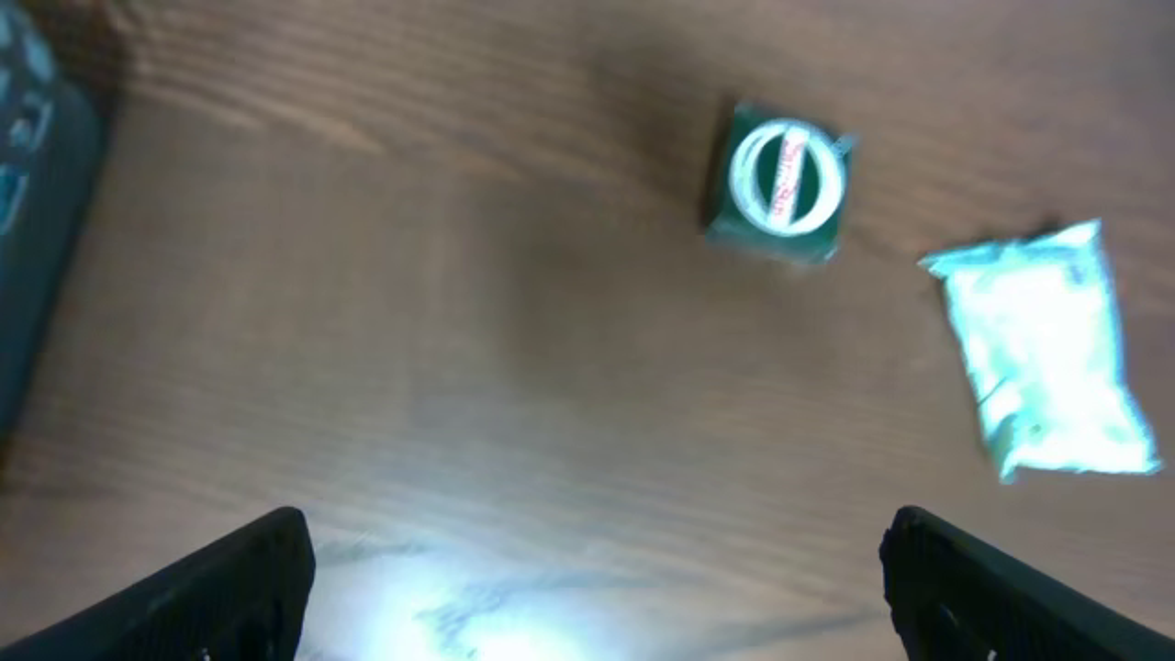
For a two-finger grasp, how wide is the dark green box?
2.6 inches
